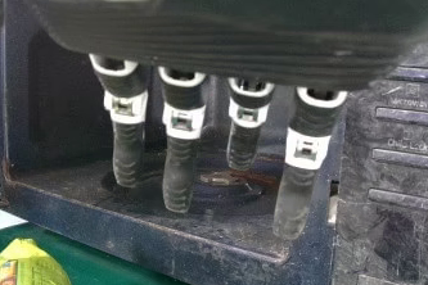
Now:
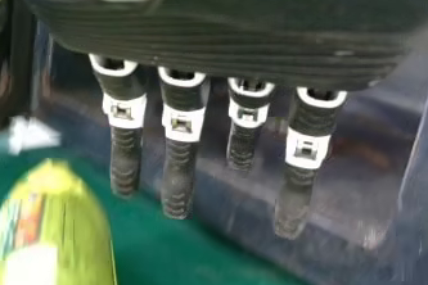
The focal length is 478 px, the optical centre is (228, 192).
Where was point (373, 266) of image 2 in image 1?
[285, 278]
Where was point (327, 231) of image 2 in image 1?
[245, 257]
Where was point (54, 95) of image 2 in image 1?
[15, 181]
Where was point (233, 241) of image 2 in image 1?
[178, 283]
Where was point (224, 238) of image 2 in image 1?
[170, 281]
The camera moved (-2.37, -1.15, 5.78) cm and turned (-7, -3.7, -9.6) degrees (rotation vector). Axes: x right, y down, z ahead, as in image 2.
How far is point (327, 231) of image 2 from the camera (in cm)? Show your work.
Same point in image 1: (245, 257)
Lens distortion: small
Corrected for the turn = (245, 257) rotated by (7, 3.7, 9.6) degrees = (269, 203)
Disparity in x = 269 - 327 = -58 px
Pixels from centre = 269 - 228 = 41 px
Depth = (focal length * move right - pixels from centre * move ahead) / disparity = (478 * (-2.37) - 41 * 5.78) / (-58) = (-1132.86 - 236.98) / (-58) = -1369.84 / (-58) = 23.6 cm
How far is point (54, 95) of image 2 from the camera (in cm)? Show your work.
Same point in image 1: (15, 181)
Lens distortion: too large to triangulate
Depth ~ 36.4 cm
